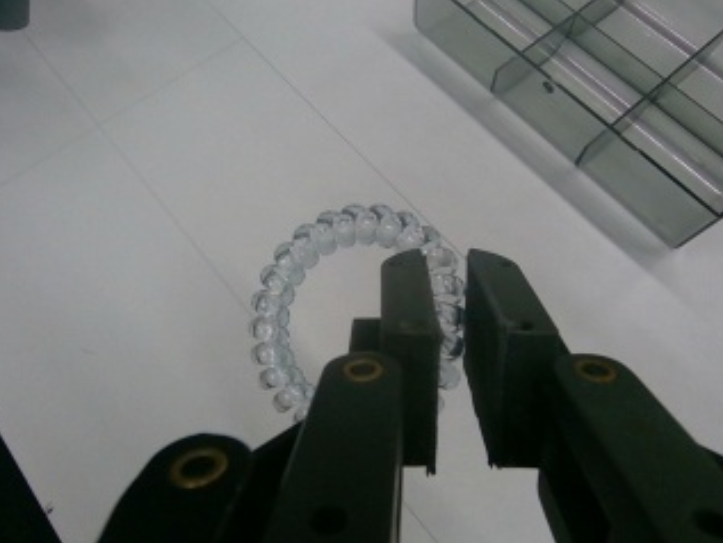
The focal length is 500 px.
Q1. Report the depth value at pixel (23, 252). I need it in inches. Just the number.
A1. 9.7

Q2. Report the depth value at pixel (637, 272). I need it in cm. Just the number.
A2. 22.5

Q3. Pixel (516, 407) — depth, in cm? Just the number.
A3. 7.6

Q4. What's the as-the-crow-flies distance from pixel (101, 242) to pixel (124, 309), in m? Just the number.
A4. 0.037

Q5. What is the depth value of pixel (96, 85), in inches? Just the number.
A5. 11.0

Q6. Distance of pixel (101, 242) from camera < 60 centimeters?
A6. yes

